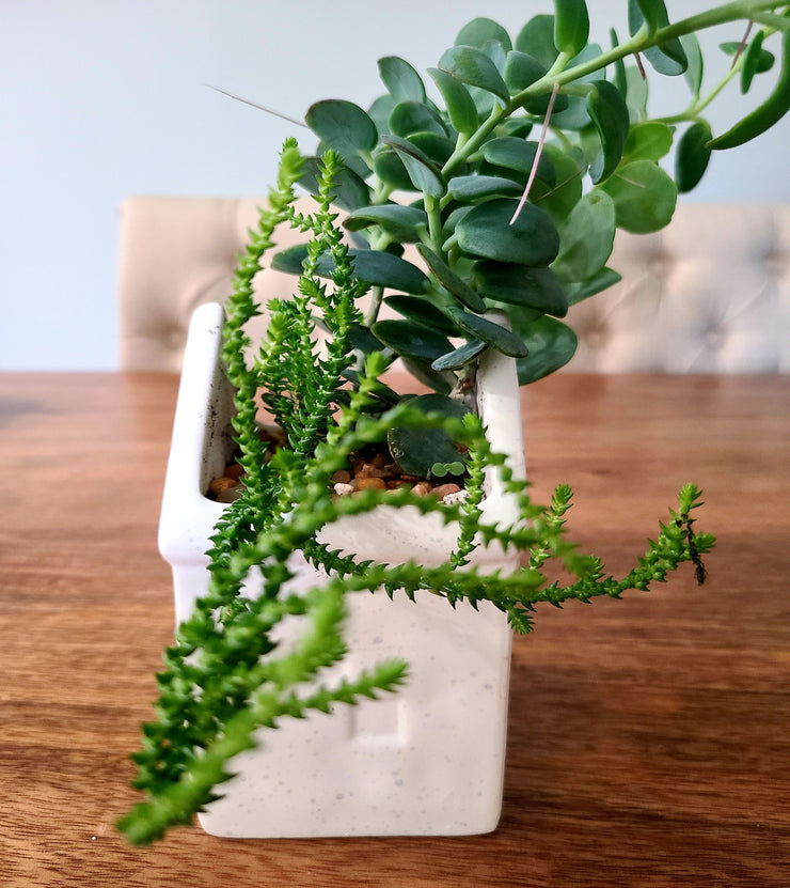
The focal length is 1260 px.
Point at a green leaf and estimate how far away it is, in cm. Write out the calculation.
Location: (362, 265)
Opposite edges: (272, 256), (427, 278)
Size in the image = √((427 - 272)² + (278 - 256)²) = 157 px
Actual size ≈ 4.1 cm
Distance from the camera = focal length · actual size / size in the image = 1260 · 4.1 / 157 = 32.9 cm
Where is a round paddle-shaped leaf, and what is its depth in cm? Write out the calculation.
Location: (508, 236)
Opposite edges: (456, 226), (558, 242)
Size in the image = √((558 - 456)² + (242 - 226)²) = 103 px
Actual size ≈ 2.6 cm
Distance from the camera = focal length · actual size / size in the image = 1260 · 2.6 / 103 = 31.8 cm
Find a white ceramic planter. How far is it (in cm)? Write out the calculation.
Location: (437, 641)
Opposite edges: (215, 304), (428, 834)
Size in the image = √((428 - 215)² + (834 - 304)²) = 571 px
Actual size ≈ 15.2 cm
Distance from the camera = focal length · actual size / size in the image = 1260 · 15.2 / 571 = 33.5 cm
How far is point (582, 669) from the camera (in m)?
0.42
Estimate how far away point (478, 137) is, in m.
0.32
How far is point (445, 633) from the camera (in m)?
0.32
